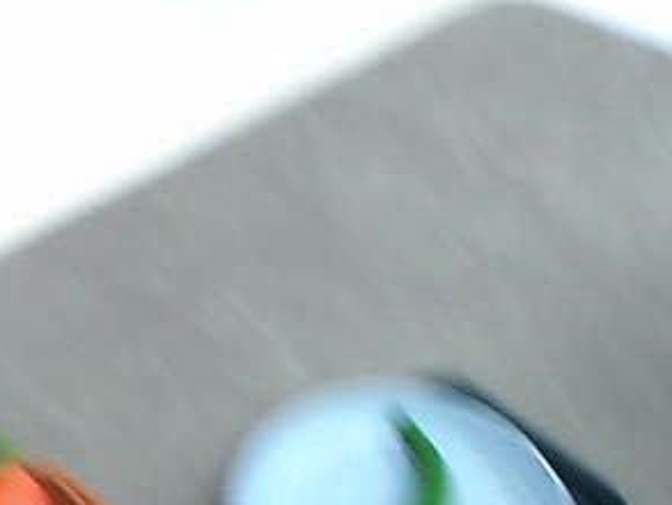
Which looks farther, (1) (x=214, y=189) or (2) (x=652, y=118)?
(2) (x=652, y=118)

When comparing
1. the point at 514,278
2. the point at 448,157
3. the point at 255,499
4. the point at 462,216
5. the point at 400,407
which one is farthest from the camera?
the point at 448,157

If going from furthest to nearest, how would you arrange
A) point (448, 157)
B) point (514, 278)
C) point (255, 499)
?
point (448, 157), point (514, 278), point (255, 499)

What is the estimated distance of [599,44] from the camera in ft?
3.532

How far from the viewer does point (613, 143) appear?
0.948m

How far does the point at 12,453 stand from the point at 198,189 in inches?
12.45

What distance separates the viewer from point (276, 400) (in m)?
0.717

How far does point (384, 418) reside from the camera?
691 millimetres

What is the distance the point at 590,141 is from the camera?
0.951m

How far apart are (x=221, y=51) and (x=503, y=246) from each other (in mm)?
315

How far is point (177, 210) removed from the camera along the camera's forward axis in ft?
2.911

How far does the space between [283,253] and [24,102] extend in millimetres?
241

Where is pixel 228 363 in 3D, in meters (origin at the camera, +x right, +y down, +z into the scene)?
(-0.077, 0.080, 0.746)

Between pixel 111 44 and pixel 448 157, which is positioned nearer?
pixel 111 44

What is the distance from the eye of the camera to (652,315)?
0.782 meters

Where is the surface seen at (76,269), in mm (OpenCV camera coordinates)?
(-209, 13, 827)

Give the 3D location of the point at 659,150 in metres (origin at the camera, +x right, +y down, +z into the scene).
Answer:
(0.272, -0.085, 0.941)

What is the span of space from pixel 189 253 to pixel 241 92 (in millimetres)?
221

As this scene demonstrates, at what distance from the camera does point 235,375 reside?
737mm

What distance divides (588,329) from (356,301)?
16.6 centimetres

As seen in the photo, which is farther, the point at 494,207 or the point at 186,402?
the point at 494,207

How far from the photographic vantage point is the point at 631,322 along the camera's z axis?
0.775 meters

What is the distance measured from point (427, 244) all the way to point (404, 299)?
6.9 centimetres
